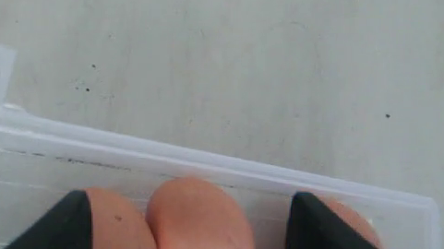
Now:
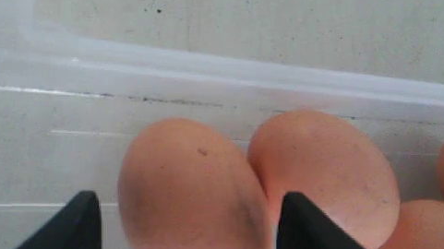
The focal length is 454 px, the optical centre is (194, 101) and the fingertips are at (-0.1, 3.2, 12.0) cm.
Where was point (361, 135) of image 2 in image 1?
[233, 201]
